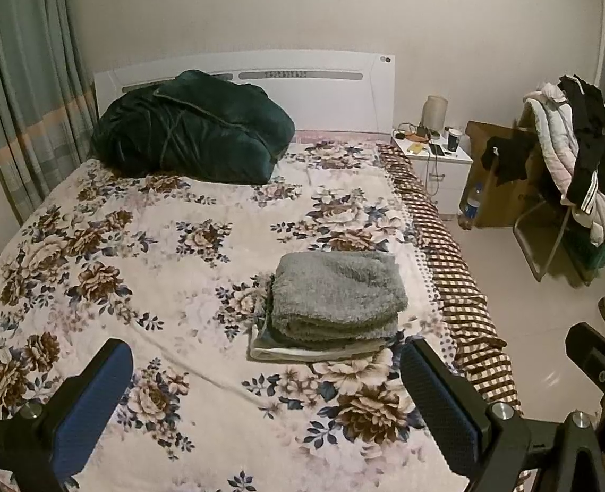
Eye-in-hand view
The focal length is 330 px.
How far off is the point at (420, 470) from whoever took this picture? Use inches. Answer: About 20.6in.
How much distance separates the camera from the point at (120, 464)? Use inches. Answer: About 19.2in.
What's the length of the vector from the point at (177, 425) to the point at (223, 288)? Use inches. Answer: About 15.8in.
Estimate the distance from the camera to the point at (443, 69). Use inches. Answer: About 64.7in.
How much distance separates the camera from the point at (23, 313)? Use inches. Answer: About 28.3in.
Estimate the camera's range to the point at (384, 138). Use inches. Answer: About 68.7in.
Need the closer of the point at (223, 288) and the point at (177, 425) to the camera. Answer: The point at (177, 425).
